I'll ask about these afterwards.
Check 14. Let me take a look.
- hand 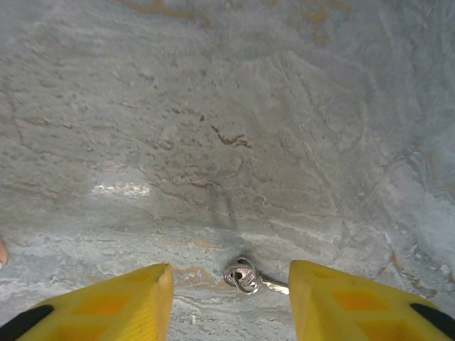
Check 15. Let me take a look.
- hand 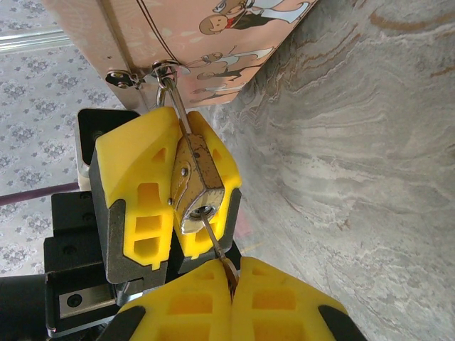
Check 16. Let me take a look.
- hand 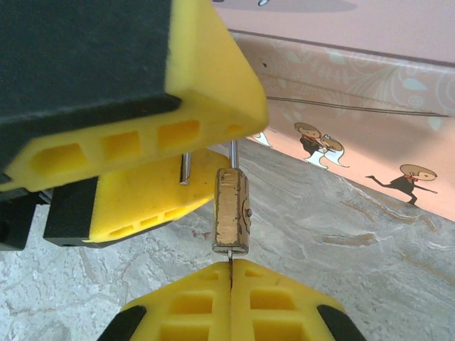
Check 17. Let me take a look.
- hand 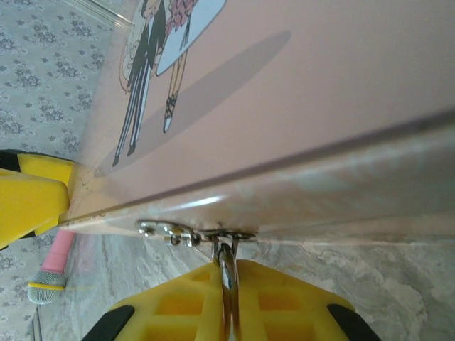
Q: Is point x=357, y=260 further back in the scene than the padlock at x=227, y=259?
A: Yes.
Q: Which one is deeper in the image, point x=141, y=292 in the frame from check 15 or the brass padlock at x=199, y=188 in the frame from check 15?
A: point x=141, y=292 in the frame from check 15
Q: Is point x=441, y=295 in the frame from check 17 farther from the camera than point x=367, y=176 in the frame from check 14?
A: No.
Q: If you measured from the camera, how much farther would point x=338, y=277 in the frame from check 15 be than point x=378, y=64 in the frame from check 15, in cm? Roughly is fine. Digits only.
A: 6
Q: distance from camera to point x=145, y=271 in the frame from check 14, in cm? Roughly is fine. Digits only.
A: 8
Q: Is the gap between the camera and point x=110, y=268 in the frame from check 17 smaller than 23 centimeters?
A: No.
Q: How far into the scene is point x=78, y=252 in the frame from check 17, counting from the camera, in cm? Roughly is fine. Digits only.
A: 45
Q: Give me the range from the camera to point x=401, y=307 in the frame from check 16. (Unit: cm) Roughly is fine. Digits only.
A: 12
